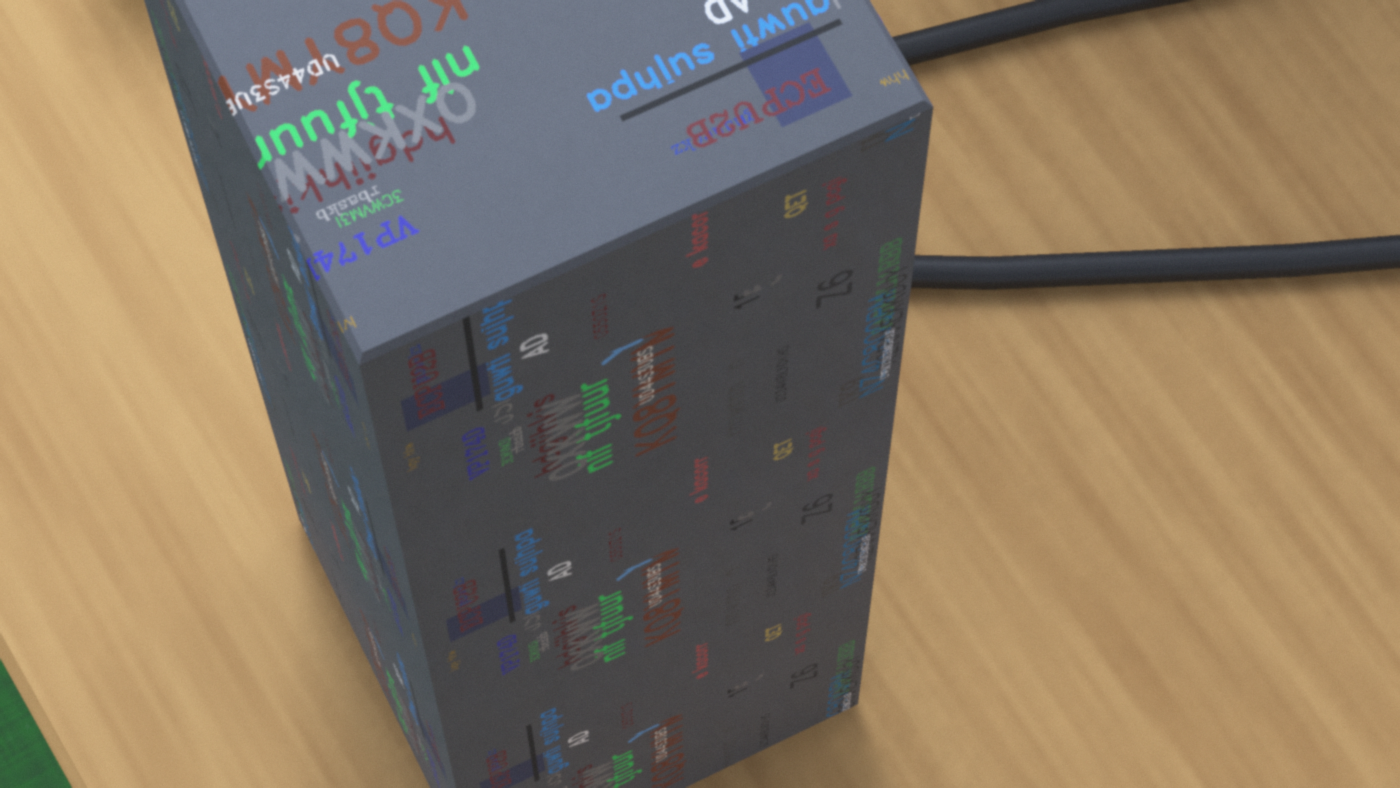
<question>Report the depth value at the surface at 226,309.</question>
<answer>Roughly 56.9 cm from the viewpoint.</answer>
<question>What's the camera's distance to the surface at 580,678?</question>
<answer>It's roughly 46.5 cm from the lens.</answer>
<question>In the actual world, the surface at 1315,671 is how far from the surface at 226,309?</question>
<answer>18.7 cm</answer>
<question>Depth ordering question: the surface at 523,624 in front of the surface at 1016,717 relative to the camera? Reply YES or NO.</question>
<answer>YES.</answer>
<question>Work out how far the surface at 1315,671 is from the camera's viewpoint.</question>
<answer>Maybe 54.3 cm.</answer>
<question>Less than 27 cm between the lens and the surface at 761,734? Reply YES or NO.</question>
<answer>NO.</answer>
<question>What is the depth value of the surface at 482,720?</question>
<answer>Its depth is about 46.1 cm.</answer>
